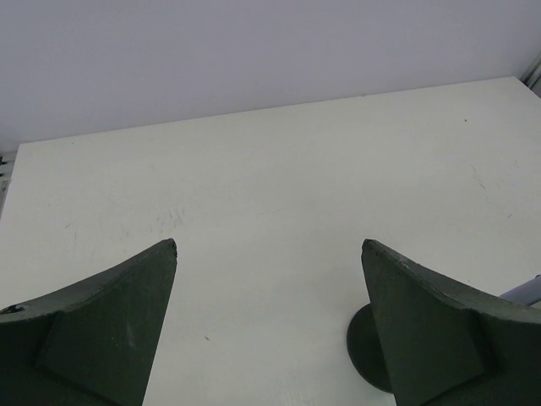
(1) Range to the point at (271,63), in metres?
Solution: 0.619 m.
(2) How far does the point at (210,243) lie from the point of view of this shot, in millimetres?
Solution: 508 mm.
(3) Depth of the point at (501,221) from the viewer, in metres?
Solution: 0.547 m.
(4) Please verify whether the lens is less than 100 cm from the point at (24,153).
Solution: Yes.
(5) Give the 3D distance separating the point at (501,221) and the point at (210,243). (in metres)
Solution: 0.479 m.
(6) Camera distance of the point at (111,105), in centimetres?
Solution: 60.9 cm.
